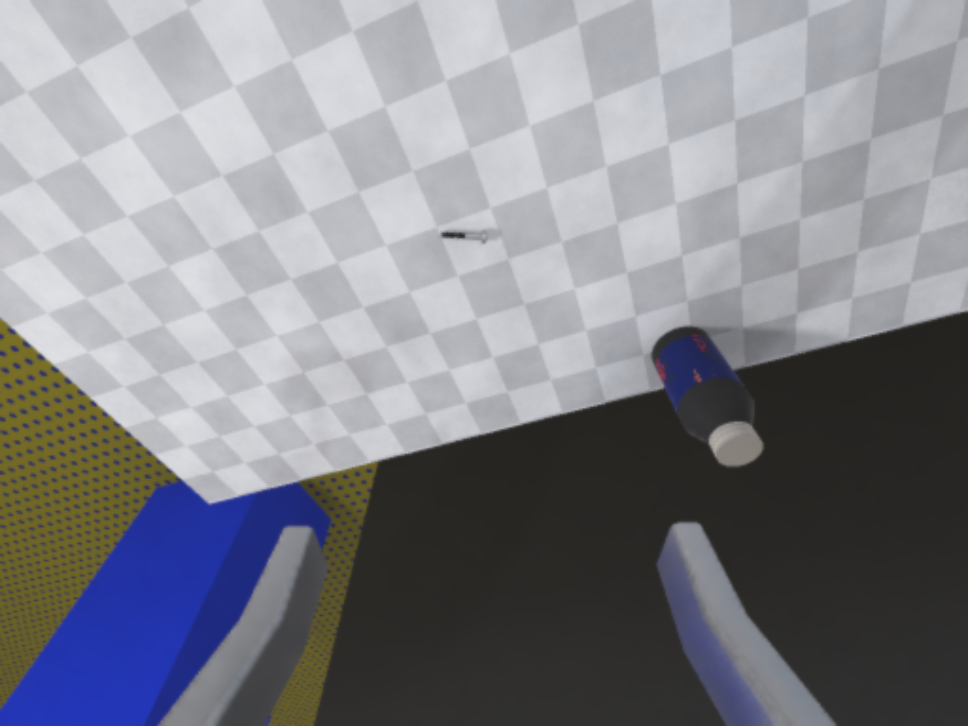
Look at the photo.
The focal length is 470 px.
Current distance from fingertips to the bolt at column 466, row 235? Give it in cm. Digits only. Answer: 26.4
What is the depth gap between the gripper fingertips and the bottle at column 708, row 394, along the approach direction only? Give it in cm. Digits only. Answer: 18.5
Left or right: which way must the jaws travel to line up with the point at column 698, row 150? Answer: right
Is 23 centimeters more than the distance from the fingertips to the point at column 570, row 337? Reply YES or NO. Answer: NO
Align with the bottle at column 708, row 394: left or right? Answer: right
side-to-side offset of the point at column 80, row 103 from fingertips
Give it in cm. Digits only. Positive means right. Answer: -25.9
